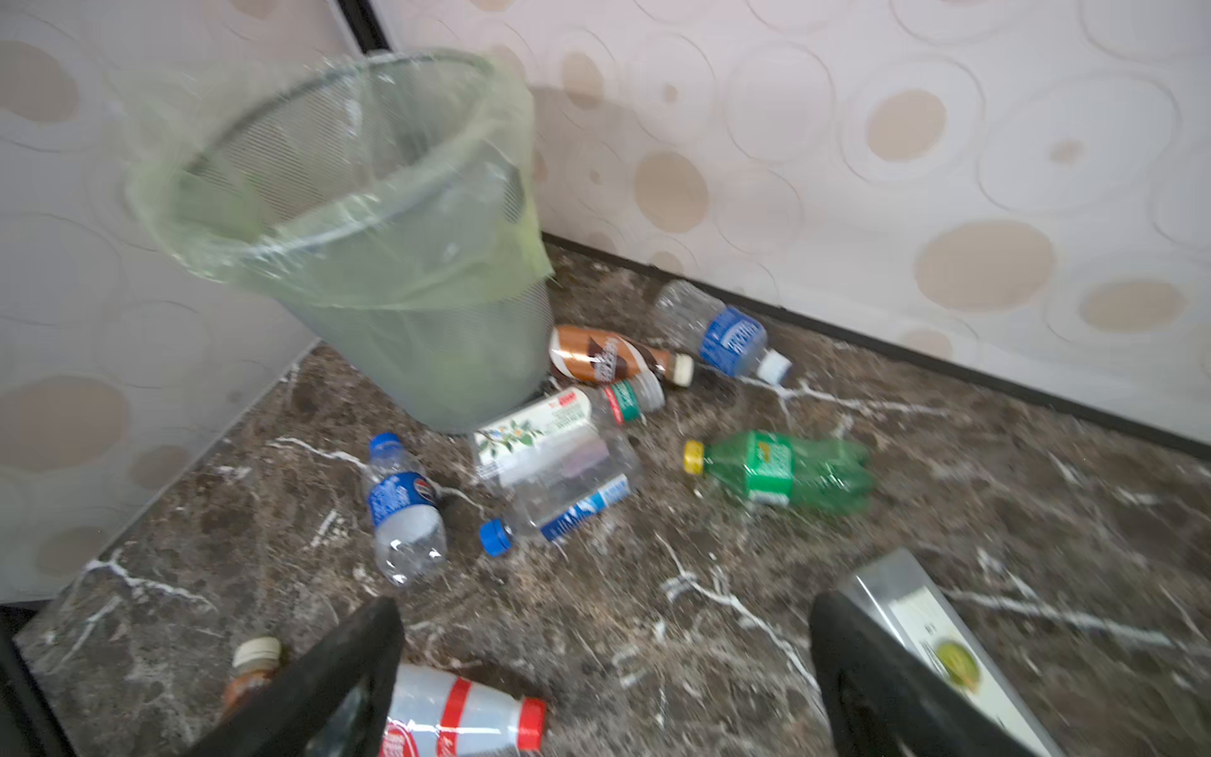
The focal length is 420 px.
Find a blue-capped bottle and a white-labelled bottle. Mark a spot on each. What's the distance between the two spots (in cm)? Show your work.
Blue-capped bottle: pixel (401, 495), depth: about 40.7 cm
White-labelled bottle: pixel (590, 479), depth: about 39.4 cm
Gap across the image: about 18.3 cm
Depth gap = 40.7 - 39.4 = 1.3 cm
Straight-line distance = sqrt(gap across the image^2 + depth gap^2) = sqrt(18.3^2 + 1.3^2) = 18.3 cm
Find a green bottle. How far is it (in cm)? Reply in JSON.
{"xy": [784, 471], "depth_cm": 37.1}
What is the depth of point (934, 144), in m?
0.366
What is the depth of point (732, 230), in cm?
53.4
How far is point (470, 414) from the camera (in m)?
0.470
